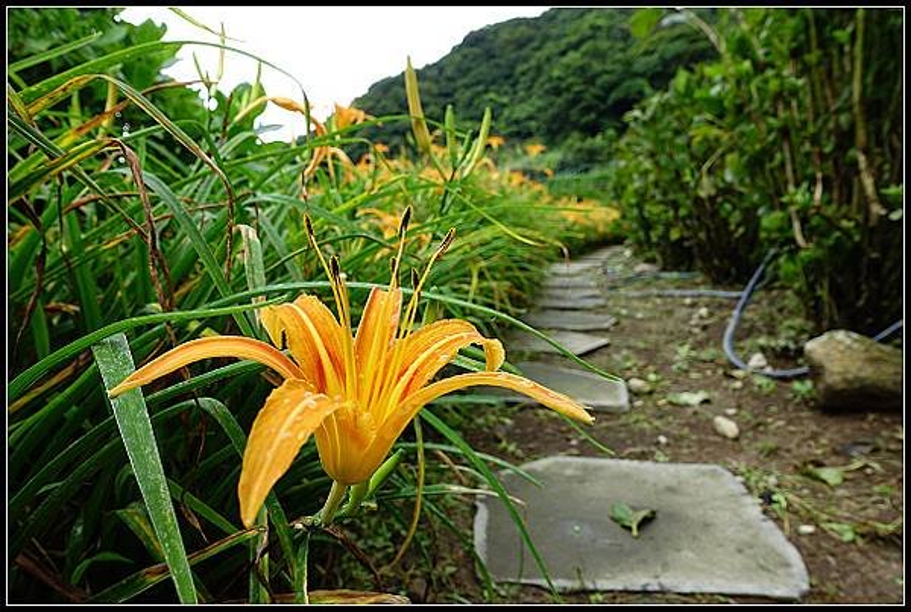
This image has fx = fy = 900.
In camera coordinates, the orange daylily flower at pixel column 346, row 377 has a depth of 23.2 cm.
